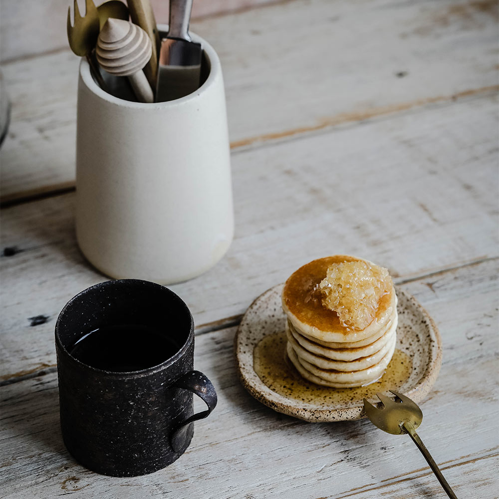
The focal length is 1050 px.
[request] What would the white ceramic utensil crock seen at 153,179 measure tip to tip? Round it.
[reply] About 17 cm, I think.
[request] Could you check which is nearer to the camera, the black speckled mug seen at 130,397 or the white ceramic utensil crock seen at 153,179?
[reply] The black speckled mug is closer.
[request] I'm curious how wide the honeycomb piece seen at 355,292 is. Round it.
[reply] That'd be about 4 cm.
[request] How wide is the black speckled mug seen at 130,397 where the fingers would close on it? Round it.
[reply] Just about 9 cm.
